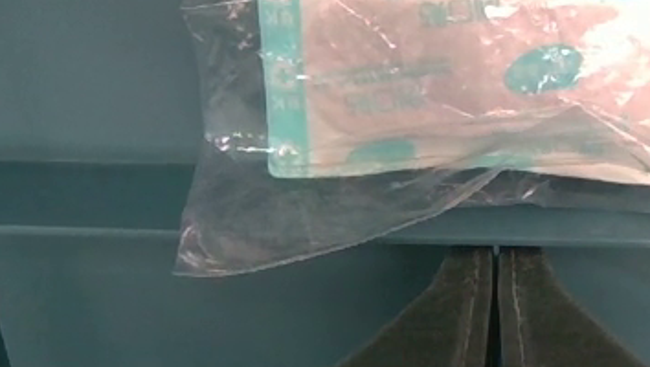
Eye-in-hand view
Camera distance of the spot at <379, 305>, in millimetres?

164

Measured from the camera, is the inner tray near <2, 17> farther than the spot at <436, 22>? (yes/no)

yes

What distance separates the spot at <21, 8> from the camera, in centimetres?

15.2

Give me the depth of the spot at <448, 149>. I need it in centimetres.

12.5

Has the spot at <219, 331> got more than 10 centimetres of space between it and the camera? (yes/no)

yes

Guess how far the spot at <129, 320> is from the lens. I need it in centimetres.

17.8

